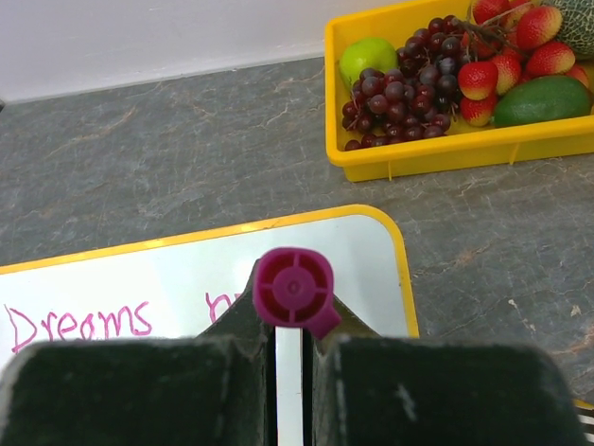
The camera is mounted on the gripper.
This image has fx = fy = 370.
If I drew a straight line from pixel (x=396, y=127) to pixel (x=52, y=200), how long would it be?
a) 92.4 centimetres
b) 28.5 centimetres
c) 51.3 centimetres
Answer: c)
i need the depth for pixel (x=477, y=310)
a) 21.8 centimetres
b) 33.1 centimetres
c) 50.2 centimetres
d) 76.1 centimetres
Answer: b)
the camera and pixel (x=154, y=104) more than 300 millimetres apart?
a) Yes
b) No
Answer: a)
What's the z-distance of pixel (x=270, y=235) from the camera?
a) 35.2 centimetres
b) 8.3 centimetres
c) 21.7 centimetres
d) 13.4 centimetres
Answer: c)
